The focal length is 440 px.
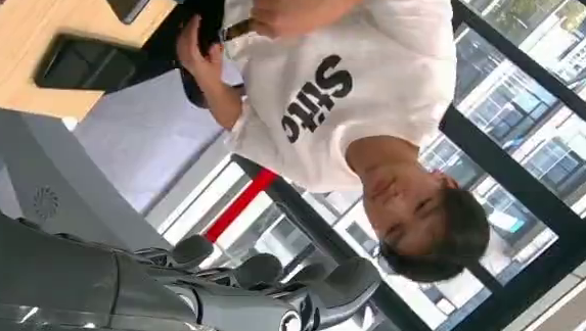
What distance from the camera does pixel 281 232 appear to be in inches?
150.08

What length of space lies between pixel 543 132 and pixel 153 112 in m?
2.738

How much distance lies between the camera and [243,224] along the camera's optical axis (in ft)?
12.785

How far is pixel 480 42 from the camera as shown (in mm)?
3391

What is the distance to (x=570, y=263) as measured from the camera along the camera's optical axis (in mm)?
3127

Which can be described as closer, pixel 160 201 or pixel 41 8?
pixel 41 8

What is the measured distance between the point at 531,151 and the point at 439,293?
4.075 feet

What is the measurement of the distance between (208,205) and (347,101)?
10.752 feet

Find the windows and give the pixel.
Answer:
[539, 147]

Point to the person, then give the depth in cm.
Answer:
[356,106], 82.7 cm

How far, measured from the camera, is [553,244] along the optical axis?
124.04 inches

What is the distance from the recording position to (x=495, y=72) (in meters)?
3.383

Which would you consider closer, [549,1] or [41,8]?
[41,8]

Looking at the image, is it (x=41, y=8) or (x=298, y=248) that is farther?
(x=298, y=248)

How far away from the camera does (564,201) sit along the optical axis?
3.253m

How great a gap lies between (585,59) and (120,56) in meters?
3.553

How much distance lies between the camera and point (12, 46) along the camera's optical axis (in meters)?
0.461

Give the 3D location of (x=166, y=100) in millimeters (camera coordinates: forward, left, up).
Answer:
(2346, 689, 351)

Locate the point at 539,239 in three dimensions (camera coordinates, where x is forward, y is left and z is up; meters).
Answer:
(3.238, -1.720, -0.521)
